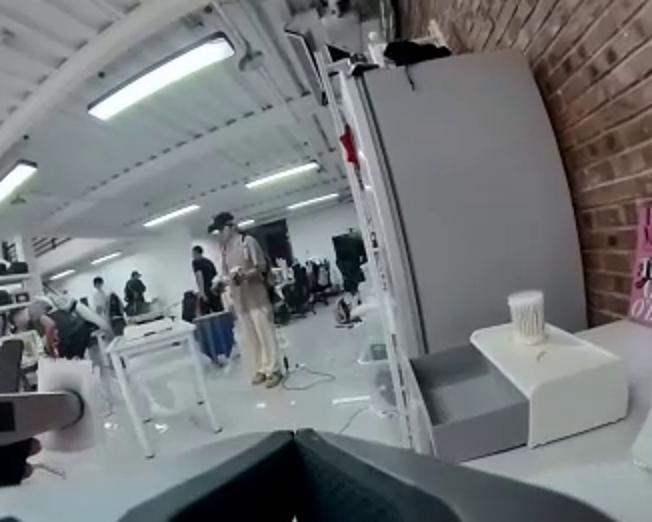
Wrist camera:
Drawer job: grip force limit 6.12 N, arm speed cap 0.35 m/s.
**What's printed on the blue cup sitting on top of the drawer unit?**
The cup is white, not blue.

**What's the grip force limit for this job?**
The grip force limit is 6.12 N.

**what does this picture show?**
A gripper's view of a busy workshop-like room, with a small drawer unit nearby and people in the background.

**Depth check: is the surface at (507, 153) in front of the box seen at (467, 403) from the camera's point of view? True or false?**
False

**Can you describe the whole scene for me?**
A wide-angle view of a bright indoor workspace with a white ribbed ceiling, strip lights and a glossy pale floor. Close by, a white surface holds an open grey drawer in a white housing with a small cup on top, next to a tall grey panel and a brick wall. Several people are standing or bending over further back, near a white table and some dark chairs.

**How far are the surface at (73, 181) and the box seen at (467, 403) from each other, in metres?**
4.50 m

